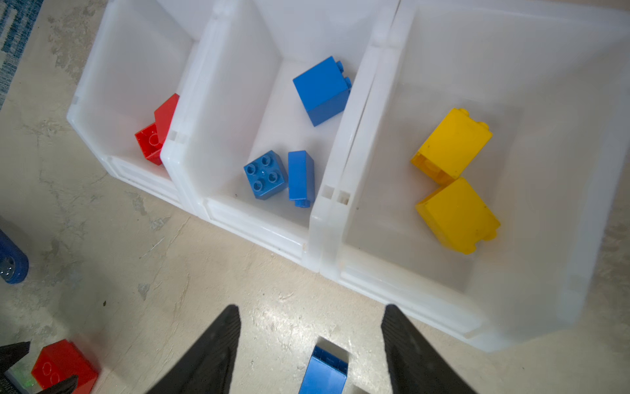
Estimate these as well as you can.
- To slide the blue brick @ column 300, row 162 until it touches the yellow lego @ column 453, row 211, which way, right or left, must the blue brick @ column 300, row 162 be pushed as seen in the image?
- Right.
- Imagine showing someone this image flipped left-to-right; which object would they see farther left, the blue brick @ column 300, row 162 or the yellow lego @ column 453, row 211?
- The yellow lego.
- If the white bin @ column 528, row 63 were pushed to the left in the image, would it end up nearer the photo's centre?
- Yes.
